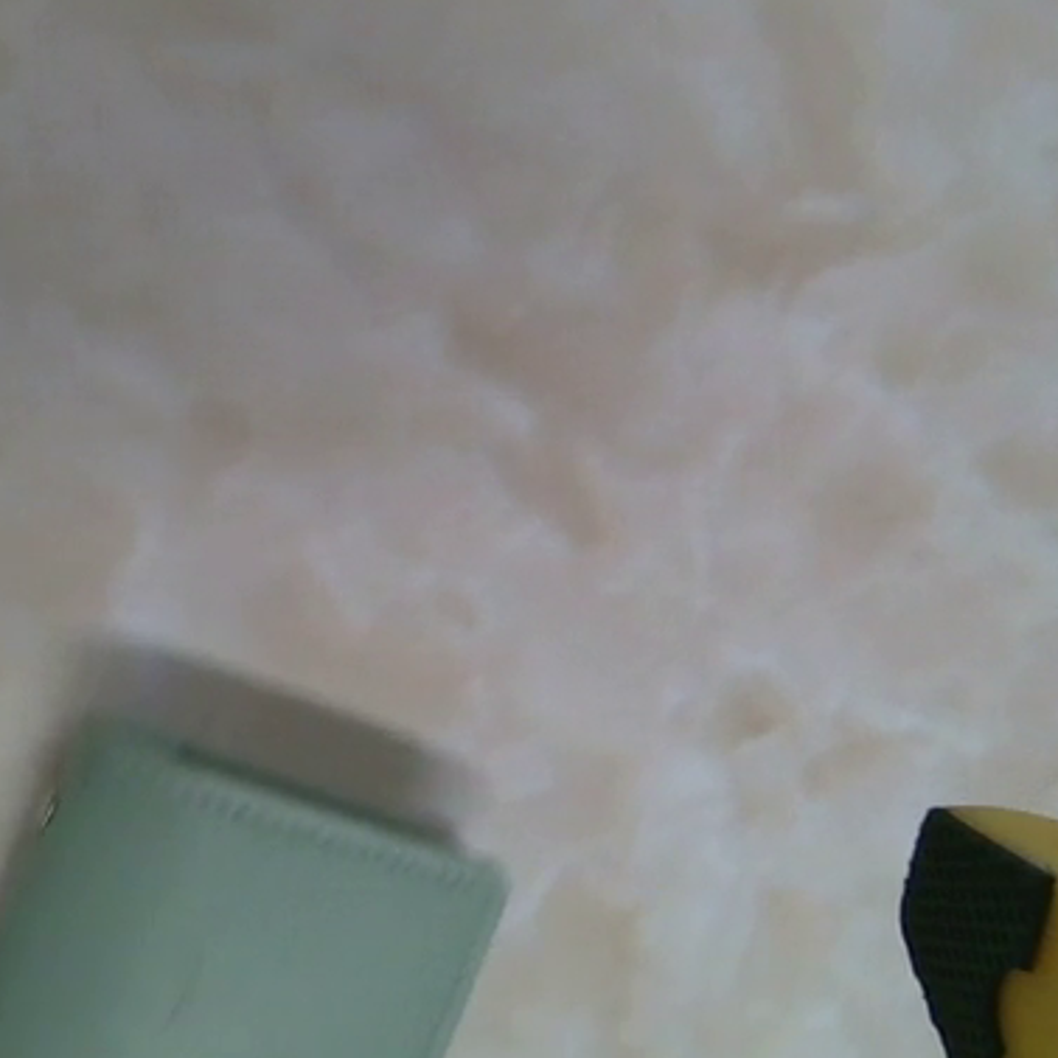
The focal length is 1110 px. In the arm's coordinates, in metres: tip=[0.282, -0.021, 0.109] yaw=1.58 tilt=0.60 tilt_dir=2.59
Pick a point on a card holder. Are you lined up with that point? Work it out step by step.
Card holder: pixel (220, 947)
Spot straight below the gripper: (176, 672)
Error right in the picture ≈ 0.004 m
Error up in the picture ≈ -0.038 m
Picture right, in the arm's axes = (cos(yaw), sin(yaw)) = (cos(1.58), sin(1.58)) = (-0.009, 1.000)
Picture up, in the arm's axes = (-sin(yaw), cos(yaw)) = (-1.000, -0.009)
Move = error right * picture right + error up * picture up = 0.004 * (-0.009, 1.000) + (-0.038) * (-1.000, -0.009) = (0.038, 0.004) m
Target = tip + move = (0.282, -0.021) + (0.038, 0.004) = (0.320, -0.017) m
Distance to move = sqrt(0.038^2 + 0.004^2) = 0.038 m
Lined up (within 0.02 m)? 0.038 >= 0.02, so no
